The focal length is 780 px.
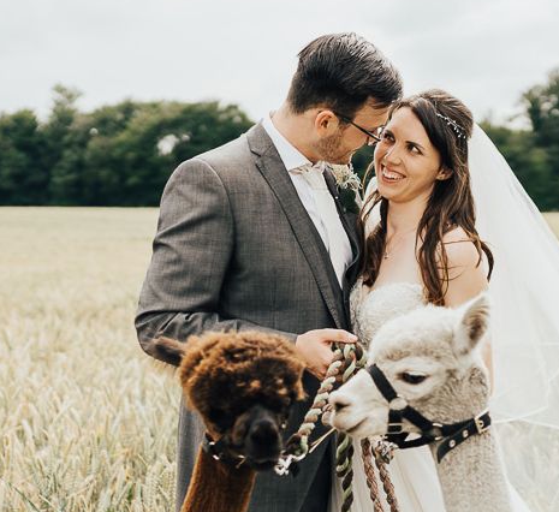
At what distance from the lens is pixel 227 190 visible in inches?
102

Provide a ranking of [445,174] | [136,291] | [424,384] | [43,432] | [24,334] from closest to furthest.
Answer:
[424,384]
[445,174]
[43,432]
[24,334]
[136,291]

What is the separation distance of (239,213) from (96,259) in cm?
1745

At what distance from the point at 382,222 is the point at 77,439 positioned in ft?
6.77

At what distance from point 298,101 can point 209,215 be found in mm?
573

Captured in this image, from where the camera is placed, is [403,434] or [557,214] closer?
[403,434]

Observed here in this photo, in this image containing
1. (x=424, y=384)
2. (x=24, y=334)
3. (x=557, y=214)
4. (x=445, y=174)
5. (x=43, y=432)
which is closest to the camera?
(x=424, y=384)

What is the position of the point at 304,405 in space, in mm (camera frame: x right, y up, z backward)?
(83, -489, -2544)

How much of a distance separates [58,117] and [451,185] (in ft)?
212

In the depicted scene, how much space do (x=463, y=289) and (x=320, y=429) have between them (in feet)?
2.29

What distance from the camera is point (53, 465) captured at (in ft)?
11.7

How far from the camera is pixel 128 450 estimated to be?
4.02 meters

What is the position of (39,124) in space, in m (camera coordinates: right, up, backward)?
(-18.00, 9.85, -58.55)

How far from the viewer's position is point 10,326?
7727 mm

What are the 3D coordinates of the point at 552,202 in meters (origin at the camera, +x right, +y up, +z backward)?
(17.42, 3.37, -51.53)

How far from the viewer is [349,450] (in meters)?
2.40

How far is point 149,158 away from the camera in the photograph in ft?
182

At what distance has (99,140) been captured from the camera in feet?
187

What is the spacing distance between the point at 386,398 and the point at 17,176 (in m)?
56.4

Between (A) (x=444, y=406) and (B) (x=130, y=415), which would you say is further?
(B) (x=130, y=415)

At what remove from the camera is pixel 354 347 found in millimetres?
2253

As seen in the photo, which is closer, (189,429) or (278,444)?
(278,444)

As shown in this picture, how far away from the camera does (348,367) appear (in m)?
2.28
